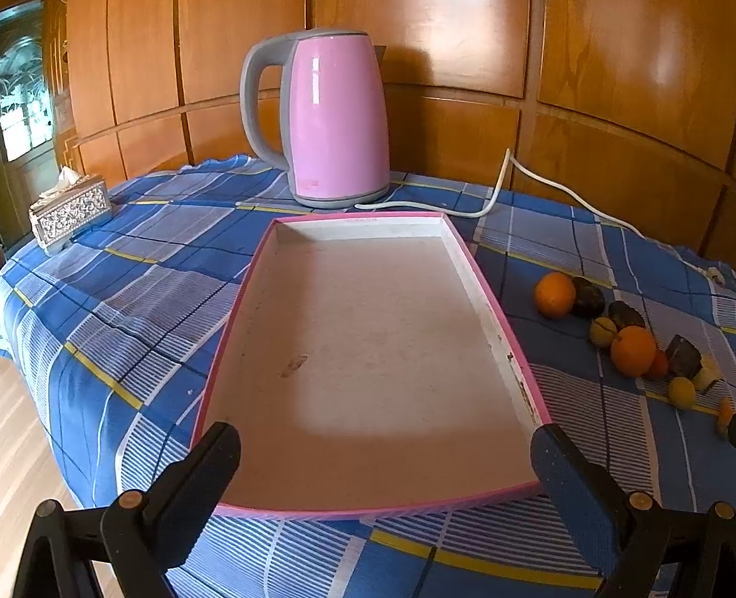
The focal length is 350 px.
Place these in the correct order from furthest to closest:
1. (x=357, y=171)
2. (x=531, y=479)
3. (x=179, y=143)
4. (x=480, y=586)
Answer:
(x=179, y=143) → (x=357, y=171) → (x=531, y=479) → (x=480, y=586)

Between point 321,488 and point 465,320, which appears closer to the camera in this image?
point 321,488

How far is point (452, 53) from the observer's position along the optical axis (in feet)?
1.426

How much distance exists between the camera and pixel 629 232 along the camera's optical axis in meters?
0.386

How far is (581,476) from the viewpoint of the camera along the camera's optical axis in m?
0.067

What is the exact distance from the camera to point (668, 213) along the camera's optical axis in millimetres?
408

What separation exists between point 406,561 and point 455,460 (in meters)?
0.062

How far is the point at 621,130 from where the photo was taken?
1.264ft

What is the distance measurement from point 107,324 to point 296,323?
0.660 ft

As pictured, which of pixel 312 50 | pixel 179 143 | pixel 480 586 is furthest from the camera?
pixel 179 143

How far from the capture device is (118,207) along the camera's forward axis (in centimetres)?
57.6

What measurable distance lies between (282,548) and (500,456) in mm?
128

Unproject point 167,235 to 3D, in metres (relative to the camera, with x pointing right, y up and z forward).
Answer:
(-0.285, 0.094, 0.431)

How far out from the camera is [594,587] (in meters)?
0.100

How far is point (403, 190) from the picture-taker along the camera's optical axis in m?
0.493

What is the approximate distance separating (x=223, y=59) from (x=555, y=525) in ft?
2.842

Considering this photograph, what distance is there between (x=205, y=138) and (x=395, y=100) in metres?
0.474

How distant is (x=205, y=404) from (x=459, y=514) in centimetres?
14.6

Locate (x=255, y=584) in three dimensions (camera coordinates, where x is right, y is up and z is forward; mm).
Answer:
(-62, -148, 130)

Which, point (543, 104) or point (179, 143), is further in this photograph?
point (179, 143)

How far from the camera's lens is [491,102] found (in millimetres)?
463

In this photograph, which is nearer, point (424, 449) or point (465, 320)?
point (424, 449)

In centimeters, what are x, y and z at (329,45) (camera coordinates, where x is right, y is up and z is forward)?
(-4.8, 30.1, 33.2)
